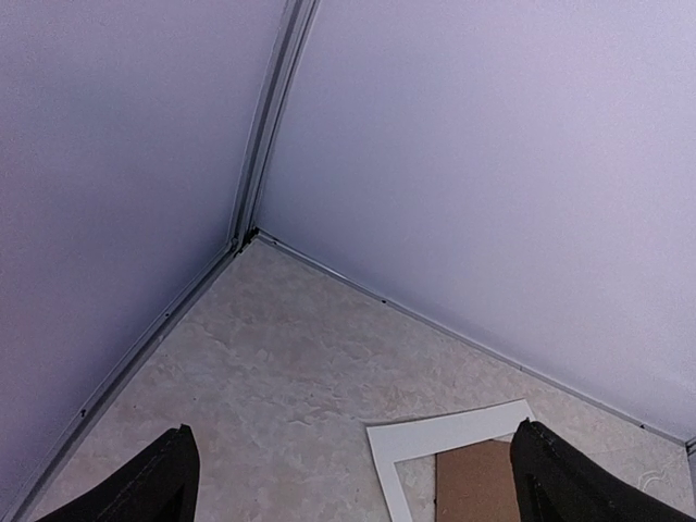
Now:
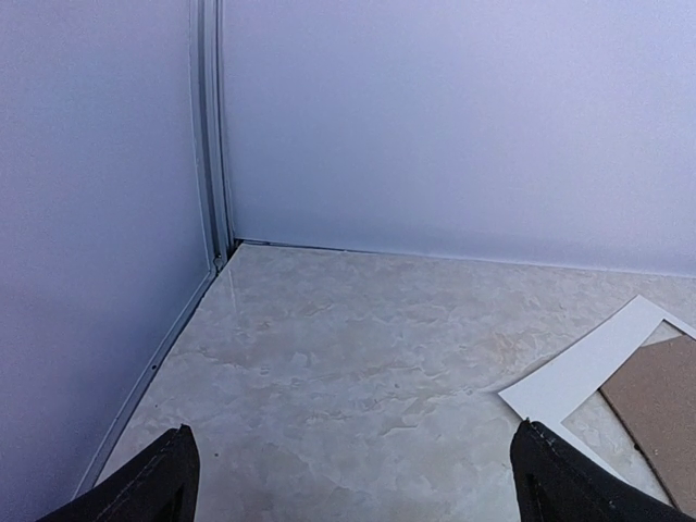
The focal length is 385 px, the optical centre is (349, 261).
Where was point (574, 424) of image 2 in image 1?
[404, 466]
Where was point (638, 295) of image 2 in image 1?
[524, 399]
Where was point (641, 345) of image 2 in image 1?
[493, 438]
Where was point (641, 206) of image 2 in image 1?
[567, 335]
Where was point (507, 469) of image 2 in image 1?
[347, 472]
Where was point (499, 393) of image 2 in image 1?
[368, 427]
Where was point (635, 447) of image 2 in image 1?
[434, 500]
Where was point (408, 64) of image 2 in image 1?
[425, 169]
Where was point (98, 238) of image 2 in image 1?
[157, 241]
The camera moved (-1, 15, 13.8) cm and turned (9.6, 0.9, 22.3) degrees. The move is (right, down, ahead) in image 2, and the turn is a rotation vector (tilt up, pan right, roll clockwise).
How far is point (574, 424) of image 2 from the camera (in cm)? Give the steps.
In image 1: (404, 466)
Lens distortion: too large to triangulate
Depth ≈ 24.6 cm
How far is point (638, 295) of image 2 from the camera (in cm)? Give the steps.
In image 1: (524, 399)
Lens distortion: too large to triangulate
Depth ≈ 40.3 cm
